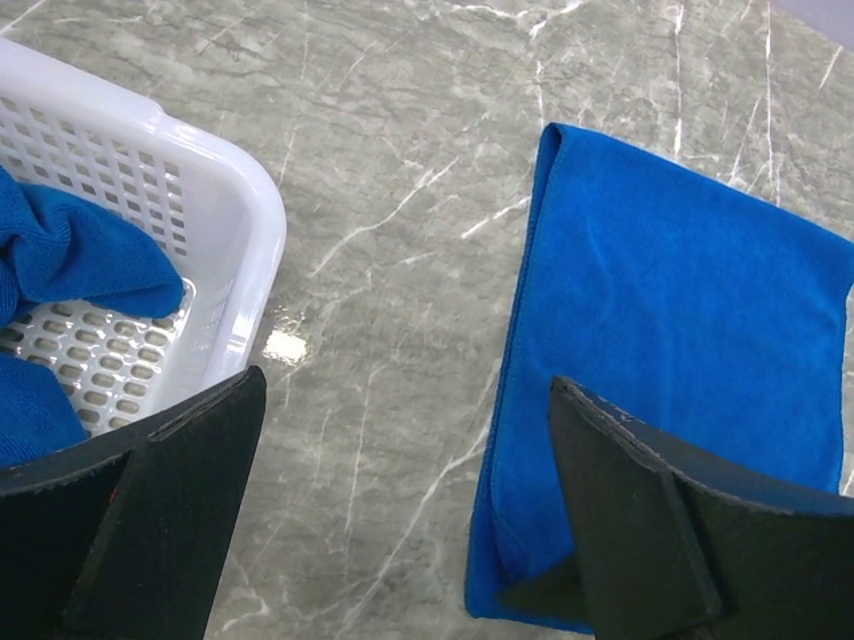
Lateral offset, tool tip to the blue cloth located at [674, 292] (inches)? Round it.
right: 7 inches
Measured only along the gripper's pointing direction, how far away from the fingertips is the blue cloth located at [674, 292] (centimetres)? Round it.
19 centimetres
